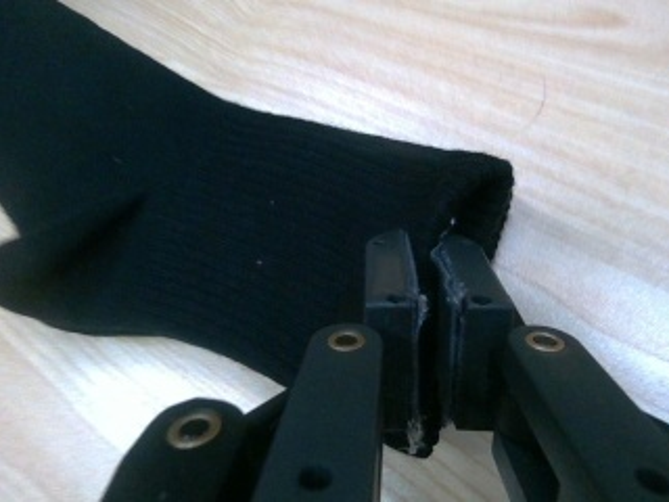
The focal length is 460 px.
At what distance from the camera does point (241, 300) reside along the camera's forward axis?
4.74 inches

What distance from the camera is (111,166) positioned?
17.4 cm

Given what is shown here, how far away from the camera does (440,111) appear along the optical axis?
16.0cm

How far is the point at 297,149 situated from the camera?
0.14 metres

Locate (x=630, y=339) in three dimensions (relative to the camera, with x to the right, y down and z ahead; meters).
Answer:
(0.080, 0.024, 0.115)

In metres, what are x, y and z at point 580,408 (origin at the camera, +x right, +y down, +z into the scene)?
(0.031, 0.020, 0.055)

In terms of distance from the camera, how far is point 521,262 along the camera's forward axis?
0.429ft

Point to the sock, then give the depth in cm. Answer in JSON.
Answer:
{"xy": [191, 210], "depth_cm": 15.0}

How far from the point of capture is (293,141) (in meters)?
0.15

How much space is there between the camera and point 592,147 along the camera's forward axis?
14.1 cm

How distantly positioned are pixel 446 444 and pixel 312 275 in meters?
0.06

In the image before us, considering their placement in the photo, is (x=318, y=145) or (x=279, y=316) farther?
(x=318, y=145)

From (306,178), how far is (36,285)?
91 mm

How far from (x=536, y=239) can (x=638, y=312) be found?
3.4 centimetres

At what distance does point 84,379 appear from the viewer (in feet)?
0.48

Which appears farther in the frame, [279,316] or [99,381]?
[99,381]

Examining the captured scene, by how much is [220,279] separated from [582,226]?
0.11 meters

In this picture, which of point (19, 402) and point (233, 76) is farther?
point (233, 76)
